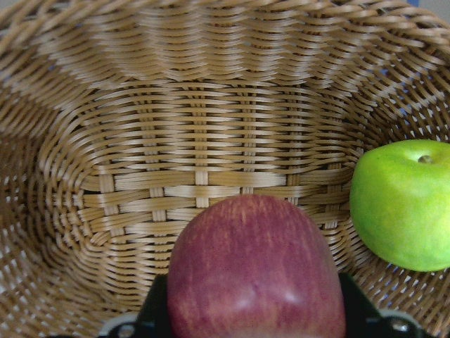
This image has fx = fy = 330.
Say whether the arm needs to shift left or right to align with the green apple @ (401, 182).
It's right for the green apple @ (401, 182).
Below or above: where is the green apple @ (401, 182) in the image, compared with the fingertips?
In the image, the green apple @ (401, 182) is above the fingertips.
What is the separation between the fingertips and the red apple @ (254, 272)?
About 4.9 cm from the red apple @ (254, 272).
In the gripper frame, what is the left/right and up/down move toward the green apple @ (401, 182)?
Move 8.6 cm right and 4.8 cm up.
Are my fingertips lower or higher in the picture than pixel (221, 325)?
The fingertips are higher in the picture.
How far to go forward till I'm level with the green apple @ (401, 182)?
Around 2.9 cm to go.
